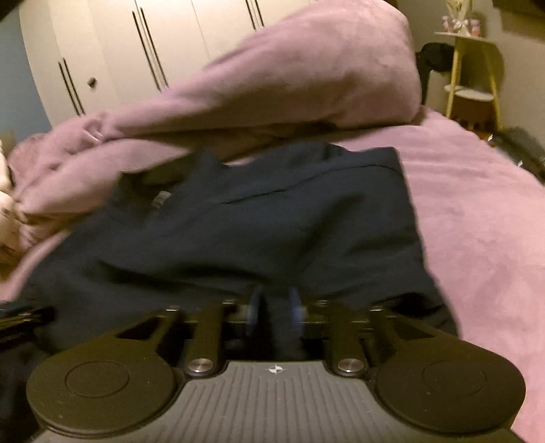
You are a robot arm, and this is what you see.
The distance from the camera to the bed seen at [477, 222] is 168mm.
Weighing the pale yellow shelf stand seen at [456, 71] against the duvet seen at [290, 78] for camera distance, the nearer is the duvet.
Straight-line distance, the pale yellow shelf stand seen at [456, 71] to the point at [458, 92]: 148mm.
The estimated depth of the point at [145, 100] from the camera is 379mm.
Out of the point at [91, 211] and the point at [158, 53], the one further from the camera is the point at [158, 53].
